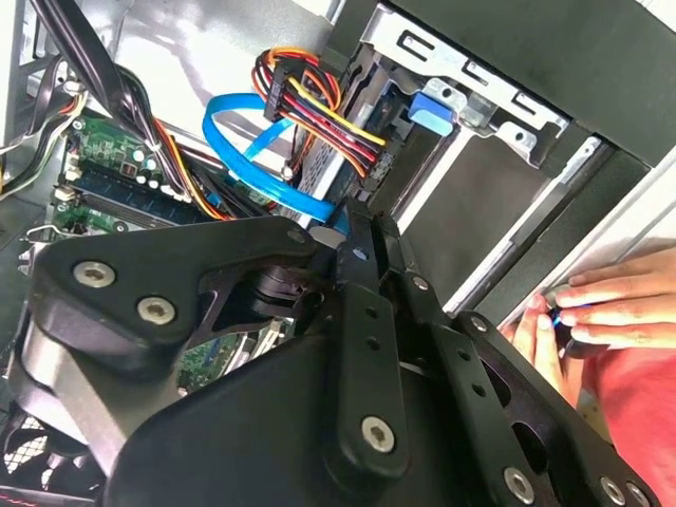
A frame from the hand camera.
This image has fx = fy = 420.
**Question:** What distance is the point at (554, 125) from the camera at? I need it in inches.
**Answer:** 6.1

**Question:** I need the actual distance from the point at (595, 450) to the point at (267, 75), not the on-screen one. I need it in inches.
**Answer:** 6.2

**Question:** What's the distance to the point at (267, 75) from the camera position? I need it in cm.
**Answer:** 16.5

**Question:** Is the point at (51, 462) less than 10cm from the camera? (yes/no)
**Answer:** no

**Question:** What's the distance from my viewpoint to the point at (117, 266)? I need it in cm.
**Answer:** 7.4

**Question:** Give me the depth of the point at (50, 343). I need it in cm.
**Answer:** 6.7

